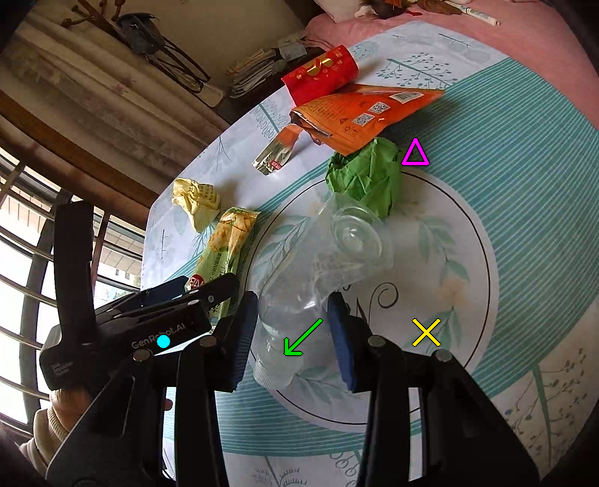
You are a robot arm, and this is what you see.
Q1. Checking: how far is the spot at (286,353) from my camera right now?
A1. 123 millimetres

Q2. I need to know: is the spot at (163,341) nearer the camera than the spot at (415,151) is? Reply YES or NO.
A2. YES

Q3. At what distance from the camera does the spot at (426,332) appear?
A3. 111 millimetres

